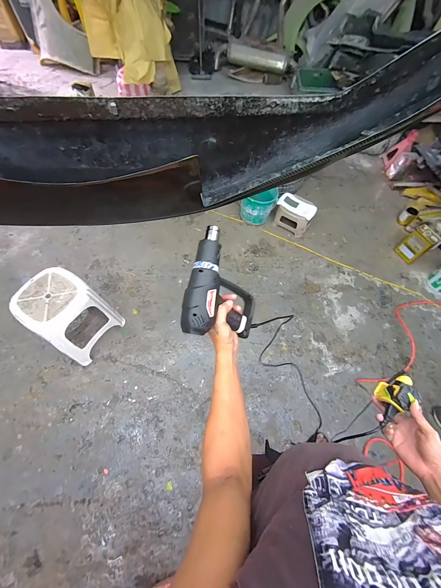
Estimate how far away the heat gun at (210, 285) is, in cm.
60.1
